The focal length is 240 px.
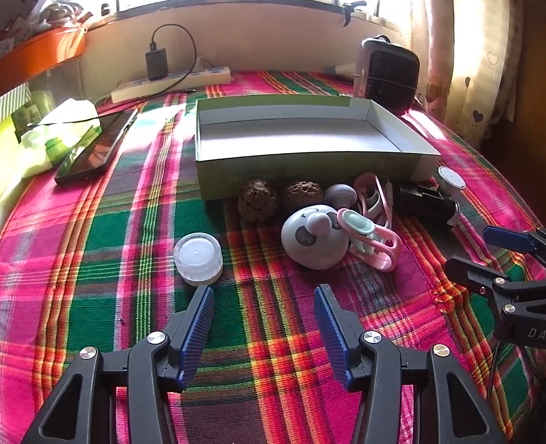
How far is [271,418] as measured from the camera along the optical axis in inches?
3.36

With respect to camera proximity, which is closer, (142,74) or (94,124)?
(94,124)

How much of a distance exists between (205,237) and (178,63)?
54.6cm

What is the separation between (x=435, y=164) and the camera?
214 mm

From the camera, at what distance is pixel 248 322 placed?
0.396 ft

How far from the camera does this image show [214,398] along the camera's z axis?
0.296 feet

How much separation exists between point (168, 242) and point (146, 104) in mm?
335

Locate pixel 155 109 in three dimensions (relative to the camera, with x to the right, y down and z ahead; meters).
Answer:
(-0.185, -0.181, 0.325)

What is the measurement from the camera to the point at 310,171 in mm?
183

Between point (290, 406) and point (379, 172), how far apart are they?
19.5cm

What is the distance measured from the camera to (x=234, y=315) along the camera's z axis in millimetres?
122

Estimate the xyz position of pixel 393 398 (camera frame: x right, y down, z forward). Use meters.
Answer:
(0.033, 0.047, 0.046)

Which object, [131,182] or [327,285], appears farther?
[131,182]

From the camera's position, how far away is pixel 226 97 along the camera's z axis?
0.259m

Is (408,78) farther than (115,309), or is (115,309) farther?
(408,78)

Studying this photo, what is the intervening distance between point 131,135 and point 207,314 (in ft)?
0.881

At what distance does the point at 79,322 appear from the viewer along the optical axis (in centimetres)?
10.4

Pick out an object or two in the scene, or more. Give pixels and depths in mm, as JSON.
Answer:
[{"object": "grey rounded toy", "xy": [312, 242], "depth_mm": 140}, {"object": "small translucent jar", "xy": [197, 258], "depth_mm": 126}, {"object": "open shallow box", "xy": [303, 158], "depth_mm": 172}, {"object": "plaid cloth", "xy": [106, 245], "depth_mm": 146}]
